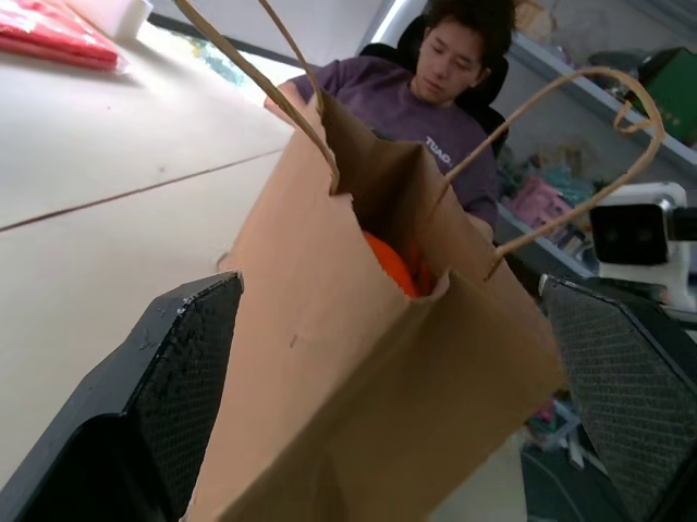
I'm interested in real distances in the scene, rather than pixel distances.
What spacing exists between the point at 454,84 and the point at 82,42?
801 millimetres

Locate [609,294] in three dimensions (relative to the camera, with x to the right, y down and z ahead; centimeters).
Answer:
(4.9, 0.6, 8.1)

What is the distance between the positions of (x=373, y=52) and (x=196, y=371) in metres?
1.256

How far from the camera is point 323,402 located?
0.362 feet

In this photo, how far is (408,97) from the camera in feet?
3.485

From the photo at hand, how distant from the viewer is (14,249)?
244mm

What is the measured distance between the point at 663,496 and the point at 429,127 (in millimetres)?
1054

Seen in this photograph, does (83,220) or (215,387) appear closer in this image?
(215,387)

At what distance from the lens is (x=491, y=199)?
3.454ft

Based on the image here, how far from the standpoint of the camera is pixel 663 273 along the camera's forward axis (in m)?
0.259

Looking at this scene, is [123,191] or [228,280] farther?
[123,191]

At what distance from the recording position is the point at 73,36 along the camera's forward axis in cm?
45.1

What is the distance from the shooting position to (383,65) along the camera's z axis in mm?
1103

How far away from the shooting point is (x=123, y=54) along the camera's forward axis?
22.23 inches

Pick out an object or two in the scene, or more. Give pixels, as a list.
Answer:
- orange plush toy (392, 264)

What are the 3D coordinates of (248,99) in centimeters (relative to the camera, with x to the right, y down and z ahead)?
(-17.5, -28.2, 73.9)

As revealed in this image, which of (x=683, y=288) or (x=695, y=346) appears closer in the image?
(x=695, y=346)
